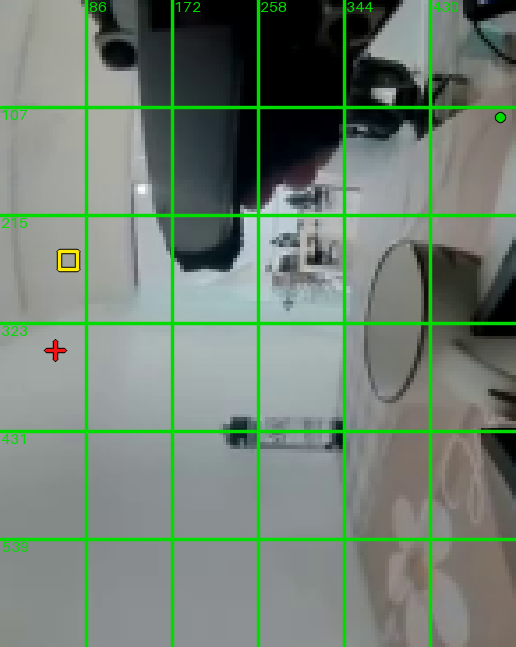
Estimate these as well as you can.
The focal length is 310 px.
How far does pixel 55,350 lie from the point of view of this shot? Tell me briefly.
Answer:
Estimated at 53.2 inches.
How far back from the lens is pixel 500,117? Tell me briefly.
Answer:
About 6.4 inches from the camera.
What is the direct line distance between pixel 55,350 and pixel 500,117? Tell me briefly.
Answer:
About 64.6 inches.
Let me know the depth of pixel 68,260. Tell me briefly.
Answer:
About 101.7 inches from the camera.
